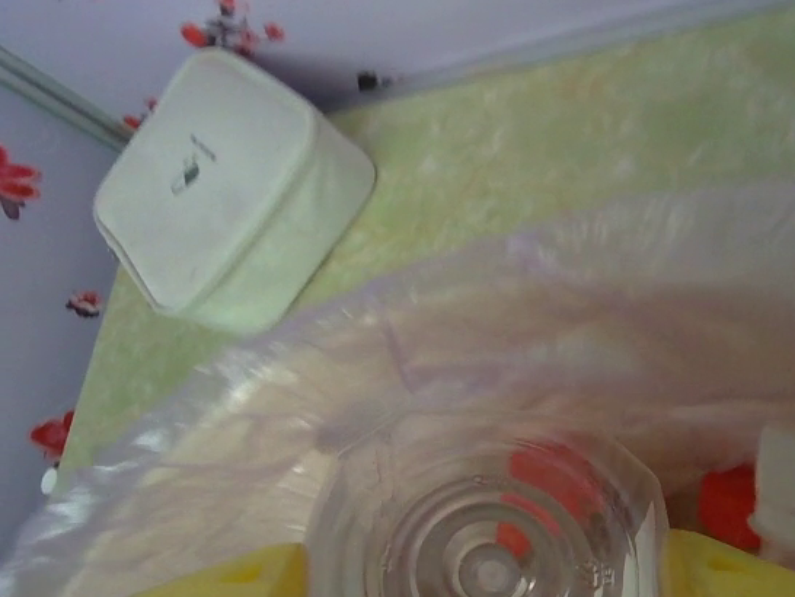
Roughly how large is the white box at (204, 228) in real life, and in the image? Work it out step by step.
True span ≈ 22.7 cm
Edge pixels: (150, 303), (301, 96)
Span in pixels = sqrt((301 - 150)^2 + (303 - 96)^2) = 256 px
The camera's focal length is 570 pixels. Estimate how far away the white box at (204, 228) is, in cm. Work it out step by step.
Distance = focal length * true span / span in pixels = 570 * 22.7 / 256 = 50.5 cm
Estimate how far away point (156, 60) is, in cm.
62.6
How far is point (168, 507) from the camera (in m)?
0.130
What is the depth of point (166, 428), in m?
0.117
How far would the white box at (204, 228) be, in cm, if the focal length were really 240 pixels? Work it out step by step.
Distance = focal length * true span / span in pixels = 240 * 22.7 / 256 = 21.3 cm
